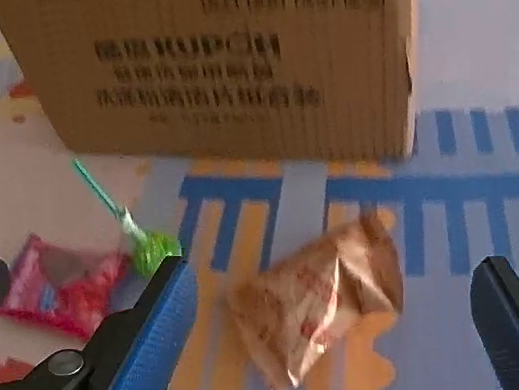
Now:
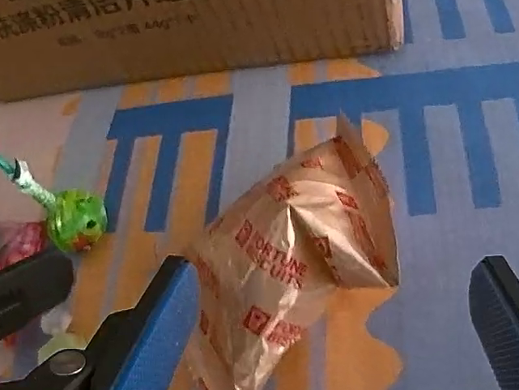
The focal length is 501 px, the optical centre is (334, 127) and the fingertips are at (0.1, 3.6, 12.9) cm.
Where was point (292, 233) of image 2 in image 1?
[337, 274]
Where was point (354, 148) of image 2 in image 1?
[375, 226]
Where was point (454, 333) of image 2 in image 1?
[431, 354]
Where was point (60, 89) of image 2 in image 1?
[134, 151]
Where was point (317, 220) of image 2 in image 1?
[354, 268]
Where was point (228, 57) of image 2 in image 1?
[281, 149]
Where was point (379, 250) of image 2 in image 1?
[391, 291]
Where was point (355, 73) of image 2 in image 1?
[374, 173]
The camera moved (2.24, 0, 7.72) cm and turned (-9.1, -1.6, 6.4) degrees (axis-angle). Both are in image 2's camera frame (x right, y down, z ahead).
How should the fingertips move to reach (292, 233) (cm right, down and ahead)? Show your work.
In image 1: (337, 274)
Lens distortion: small
Without the rotation = (337, 274) rotated by (9.1, 1.6, -6.4) degrees = (362, 189)
Parallax in x = 362 - 292 = 70 px
Pixels from centre = 362 - 334 = 28 px
Depth = (focal length × move right - pixels from centre × move ahead) / parallax = (501 × 2.24 - 28 × 7.72) / 70 = (1122.24 - 216.16) / 70 = 906.08 / 70 = 12.9 cm
Right of the camera = (x - centre x) × depth / focal length = (292 - 334) × 12.9 / 501 = -1.1 cm
Down from the camera = (y - centre y) × depth / focal length = (233 - 127) × 12.9 / 501 = 2.7 cm
Offset = (right, down, depth) - fingertips = (-1.1, 2.7, 12.9) - (0.1, 3.6, 12.9) = (-1.2, -0.9, 0.0) cm
Would closing now pinch that exact spot? yes
